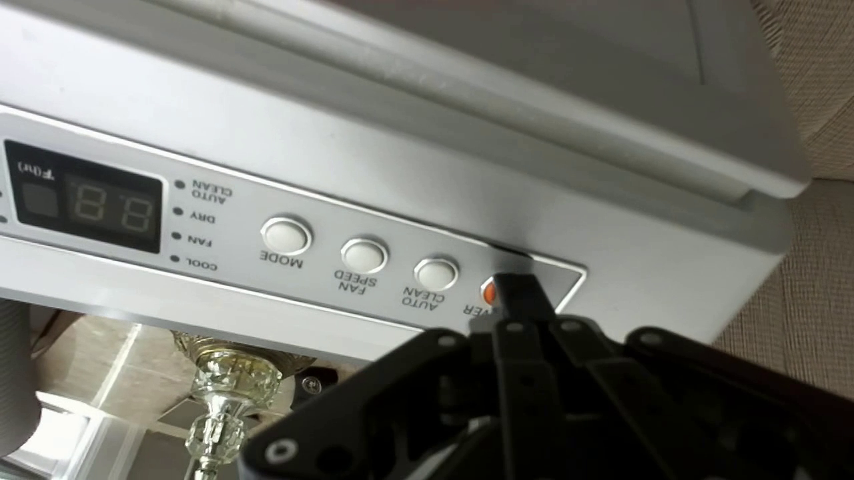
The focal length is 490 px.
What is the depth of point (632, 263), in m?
0.170
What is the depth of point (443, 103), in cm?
14.5
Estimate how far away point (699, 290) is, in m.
0.180
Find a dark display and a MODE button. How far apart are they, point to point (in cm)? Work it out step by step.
Dark display: at (85, 196), depth ~ 14.4 cm
MODE button: at (286, 237), depth ~ 15.4 cm
Gap in the image plane ~ 5.7 cm
Depth gap = 15.4 - 14.4 = 1.0 cm
Total distance = sqrt(gap in the image plane**2 + depth gap**2) = sqrt(5.7**2 + 1.0**2) = 5.8 cm
